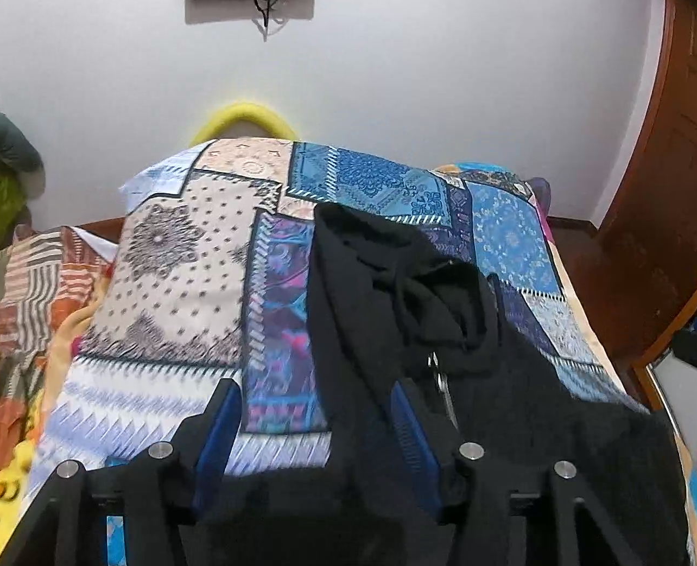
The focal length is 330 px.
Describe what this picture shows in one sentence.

A black two-fingered gripper is above a bed with a patterned, patchwork-style cover, on which a black garment is spread out near a pale wall.

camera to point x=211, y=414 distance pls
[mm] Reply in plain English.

Along the camera's viewing axis, point x=211, y=414 is 85 mm out.

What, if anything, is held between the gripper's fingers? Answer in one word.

Nothing

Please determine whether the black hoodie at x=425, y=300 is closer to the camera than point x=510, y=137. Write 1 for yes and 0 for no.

1

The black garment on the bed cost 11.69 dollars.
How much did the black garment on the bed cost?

11.69 dollars

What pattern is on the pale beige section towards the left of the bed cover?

It has dark, ornate medallion-like motifs with small scattered marks.

